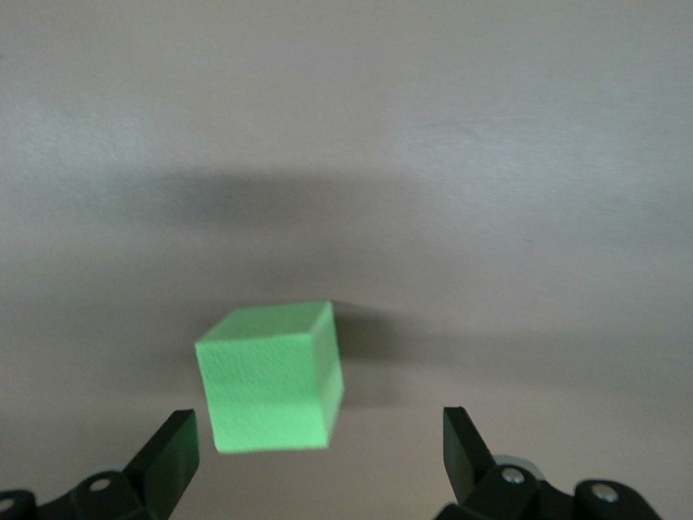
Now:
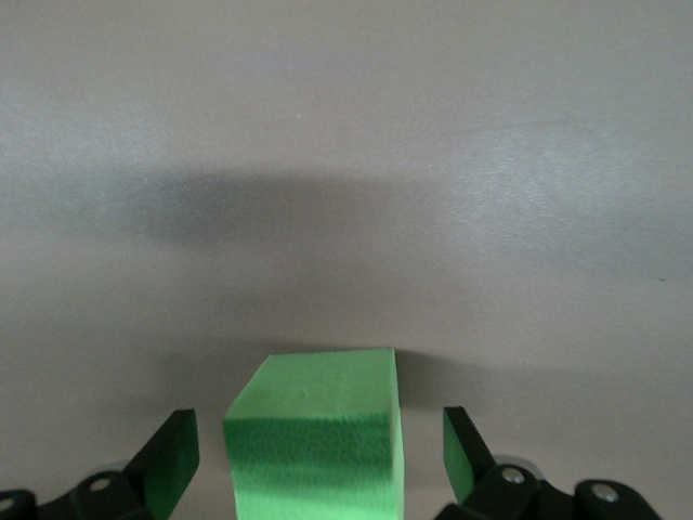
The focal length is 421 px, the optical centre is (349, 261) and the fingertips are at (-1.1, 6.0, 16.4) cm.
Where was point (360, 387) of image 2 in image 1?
[296, 322]
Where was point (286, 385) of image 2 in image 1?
[246, 324]
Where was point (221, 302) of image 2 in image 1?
[205, 273]
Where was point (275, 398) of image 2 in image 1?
[234, 332]
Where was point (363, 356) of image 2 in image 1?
[308, 306]
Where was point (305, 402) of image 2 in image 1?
[255, 333]
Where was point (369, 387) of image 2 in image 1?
[302, 321]
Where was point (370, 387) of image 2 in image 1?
[303, 321]
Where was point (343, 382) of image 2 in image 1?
[285, 320]
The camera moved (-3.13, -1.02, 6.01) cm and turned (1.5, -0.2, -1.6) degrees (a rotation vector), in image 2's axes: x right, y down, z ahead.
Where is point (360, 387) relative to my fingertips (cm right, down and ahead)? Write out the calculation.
Match in image 1: (296, 322)
Lens distortion: small
Without the rotation = (296, 322) rotated by (-1.5, 0.2, 1.6) degrees = (295, 332)
Parallax in x = 295 − 360 = -65 px
Pixels from centre = 295 − 349 = -54 px
Depth = (focal length × move right − pixels from centre × move ahead) / parallax = (421 × (-3.13) − (-54) × 6.01) / (-65) = (-1317.73 − (-324.54)) / (-65) = -993.19 / (-65) = 15.3 cm
Right of the camera = (x − centre x) × depth / focal length = (360 − 349) × 15.3 / 421 = 0.4 cm
Down from the camera = (y − centre y) × depth / focal length = (387 − 261) × 15.3 / 421 = 4.6 cm
From the fingertips = (right, down, depth) − fingertips = (0.4, 4.6, 15.3) − (-1.1, 6.0, 16.4) = (1.5, -1.4, -1.1) cm
Would closing now pinch that exact spot? maybe
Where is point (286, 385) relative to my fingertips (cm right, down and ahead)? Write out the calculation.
Match in image 1: (246, 324)
Lens distortion: small
Without the rotation = (246, 324) rotated by (-1.5, 0.2, 1.6) degrees = (245, 332)
Parallax in y = 332 − 385 = -53 px
Pixels from centre = 332 − 261 = 71 px
Depth = (focal length × move down − pixels from centre × move ahead) / parallax = (421 × (-1.02) − 71 × 6.01) / (-53) = (-429.42 − 426.71) / (-53) = -856.13 / (-53) = 16.2 cm
Right of the camera = (x − centre x) × depth / focal length = (286 − 349) × 16.2 / 421 = -2.4 cm
Down from the camera = (y − centre y) × depth / focal length = (385 − 261) × 16.2 / 421 = 4.8 cm
From the fingertips = (right, down, depth) − fingertips = (-2.4, 4.8, 16.2) − (-1.1, 6.0, 16.4) = (-1.3, -1.2, -0.2) cm
Would closing now pinch that exact spot? maybe
